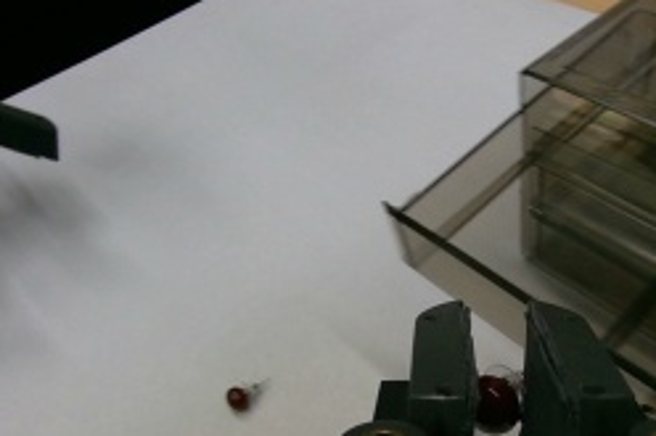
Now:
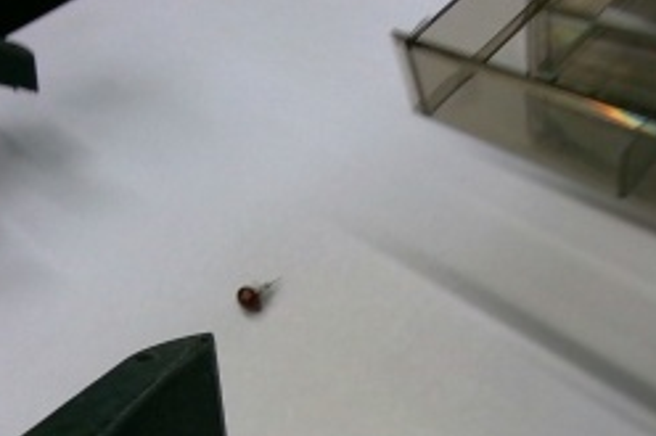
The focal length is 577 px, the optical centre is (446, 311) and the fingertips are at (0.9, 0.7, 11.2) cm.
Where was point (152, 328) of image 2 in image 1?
[145, 415]
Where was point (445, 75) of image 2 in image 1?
[426, 247]
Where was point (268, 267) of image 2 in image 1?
[259, 364]
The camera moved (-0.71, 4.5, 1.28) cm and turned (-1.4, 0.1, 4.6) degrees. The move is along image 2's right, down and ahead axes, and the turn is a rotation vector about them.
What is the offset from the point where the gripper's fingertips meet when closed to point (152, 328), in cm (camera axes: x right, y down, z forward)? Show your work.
Same point in image 1: (145, 415)
Lens distortion: small
Without the rotation = (145, 415) rotated by (1.4, -0.1, -4.6) degrees = (154, 424)
Shift in y = 424 − 328 = 96 px
Pixels from centre = 424 − 311 = 113 px
Depth = (focal length × move down − pixels from centre × move ahead) / shift = (577 × 4.5 − 113 × 1.28) / 96 = (2596.5 − 144.64) / 96 = 2451.86 / 96 = 25.5 cm
Right of the camera = (x − centre x) × depth / focal length = (152 − 446) × 25.5 / 577 = -13.0 cm
Down from the camera = (y − centre y) × depth / focal length = (328 − 311) × 25.5 / 577 = 0.8 cm
From the fingertips = (right, down, depth) − fingertips = (-13.0, 0.8, 25.5) − (0.9, 0.7, 11.2) = (-13.9, 0.1, 14.3) cm
Would closing now pinch that exact spot? no
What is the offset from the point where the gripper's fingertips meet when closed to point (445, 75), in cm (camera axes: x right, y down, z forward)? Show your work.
Same point in image 1: (426, 247)
Lens distortion: small
Without the rotation = (426, 247) rotated by (1.4, -0.1, -4.6) degrees = (419, 235)
Shift in y = 235 − 75 = 160 px
Pixels from centre = 235 − 311 = -76 px
Depth = (focal length × move down − pixels from centre × move ahead) / shift = (577 × 4.5 − (-76) × 1.28) / 160 = (2596.5 − (-97.28)) / 160 = 2693.78 / 160 = 16.8 cm
Right of the camera = (x − centre x) × depth / focal length = (445 − 446) × 16.8 / 577 = 0.0 cm
Down from the camera = (y − centre y) × depth / focal length = (75 − 311) × 16.8 / 577 = -6.9 cm
From the fingertips = (right, down, depth) − fingertips = (0.0, -6.9, 16.8) − (0.9, 0.7, 11.2) = (-0.9, -7.6, 5.6) cm
Would closing now pinch that exact spot? no
